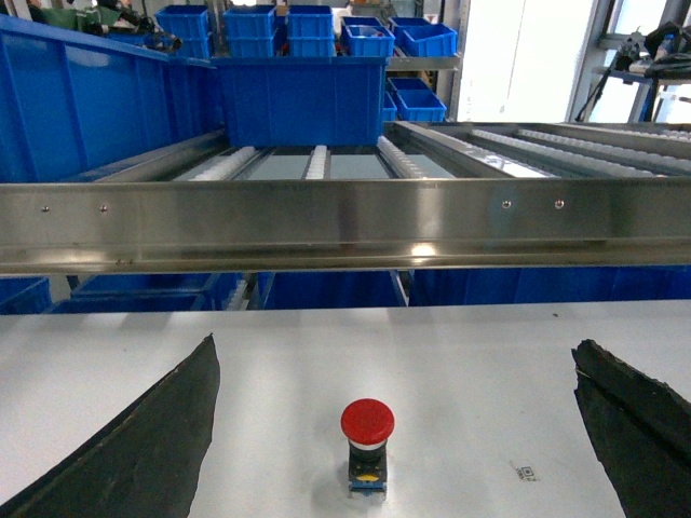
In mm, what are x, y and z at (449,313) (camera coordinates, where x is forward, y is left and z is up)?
(529, -112, -51)

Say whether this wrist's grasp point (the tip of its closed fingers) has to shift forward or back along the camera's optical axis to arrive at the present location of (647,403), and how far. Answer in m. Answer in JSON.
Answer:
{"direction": "back", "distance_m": 0.021}

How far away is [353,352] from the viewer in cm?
46.8

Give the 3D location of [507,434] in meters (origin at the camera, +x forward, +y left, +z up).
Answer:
(0.380, -0.132, -0.143)

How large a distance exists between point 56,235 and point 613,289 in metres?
0.896

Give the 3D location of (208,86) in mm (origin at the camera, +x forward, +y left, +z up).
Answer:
(942, 319, 400)

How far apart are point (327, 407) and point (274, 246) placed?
0.544 feet

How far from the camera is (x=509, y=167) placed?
495 mm

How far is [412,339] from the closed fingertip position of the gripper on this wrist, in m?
0.394

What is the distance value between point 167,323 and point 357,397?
0.248 m

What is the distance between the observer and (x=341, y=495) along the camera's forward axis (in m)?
0.329

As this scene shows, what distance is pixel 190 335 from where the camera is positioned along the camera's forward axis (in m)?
0.491

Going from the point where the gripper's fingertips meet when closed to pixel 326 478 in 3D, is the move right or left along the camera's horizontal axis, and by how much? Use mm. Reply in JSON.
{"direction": "left", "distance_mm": 32}

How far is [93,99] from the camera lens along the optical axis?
0.553 m

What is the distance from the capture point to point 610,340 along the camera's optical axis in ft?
1.624

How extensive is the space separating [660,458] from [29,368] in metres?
0.540

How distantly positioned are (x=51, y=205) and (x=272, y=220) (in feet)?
0.694

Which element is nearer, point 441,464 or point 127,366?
point 441,464

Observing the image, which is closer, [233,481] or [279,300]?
[233,481]

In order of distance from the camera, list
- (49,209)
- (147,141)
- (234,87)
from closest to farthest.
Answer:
(49,209) → (147,141) → (234,87)

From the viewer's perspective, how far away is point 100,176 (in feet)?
1.571

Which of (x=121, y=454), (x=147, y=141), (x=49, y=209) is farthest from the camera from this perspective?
(x=147, y=141)

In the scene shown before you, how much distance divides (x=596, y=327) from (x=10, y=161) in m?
0.655

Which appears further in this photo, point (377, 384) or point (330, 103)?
point (330, 103)

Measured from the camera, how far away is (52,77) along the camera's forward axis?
479mm

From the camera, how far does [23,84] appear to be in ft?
1.436

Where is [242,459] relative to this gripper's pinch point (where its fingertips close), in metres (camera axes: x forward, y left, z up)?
(0.255, 0.101, -0.131)
